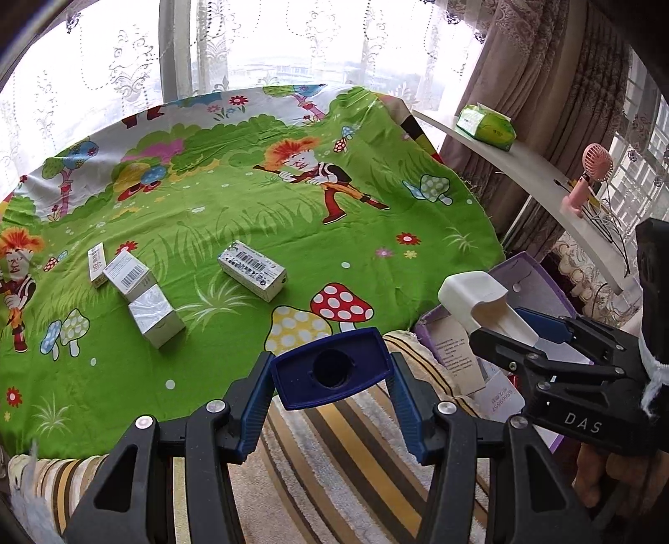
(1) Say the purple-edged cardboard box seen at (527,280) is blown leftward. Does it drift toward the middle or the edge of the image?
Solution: The middle
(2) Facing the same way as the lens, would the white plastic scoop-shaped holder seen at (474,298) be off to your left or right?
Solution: Right
